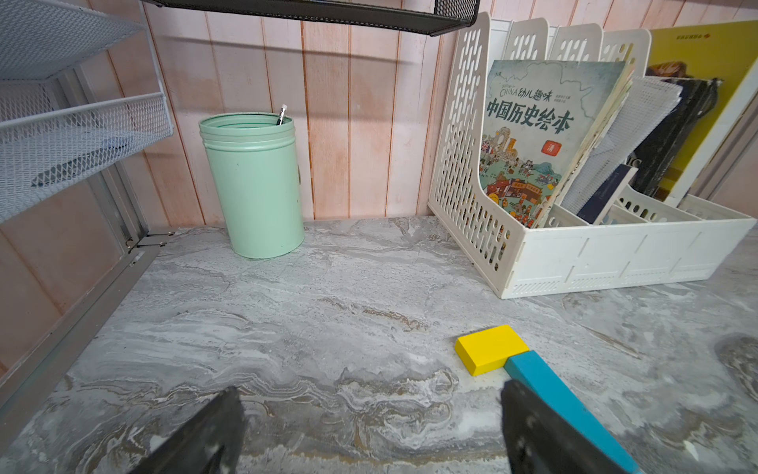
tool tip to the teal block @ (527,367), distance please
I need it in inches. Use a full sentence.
The distance separating the teal block @ (527,367) from the fingertips is 7.7 inches.
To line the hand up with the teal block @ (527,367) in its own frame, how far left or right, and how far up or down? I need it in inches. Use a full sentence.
The in-plane displacement from the gripper axis to the teal block @ (527,367) amounts to 5.3 inches right and 4.2 inches down.
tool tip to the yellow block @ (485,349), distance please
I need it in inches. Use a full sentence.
The distance separating the yellow block @ (485,349) from the fingertips is 7.3 inches.
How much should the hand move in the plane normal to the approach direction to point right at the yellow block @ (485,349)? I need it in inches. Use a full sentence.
To line the gripper up with the yellow block @ (485,349) in its own frame, it should move 4.1 inches right and 4.1 inches down.
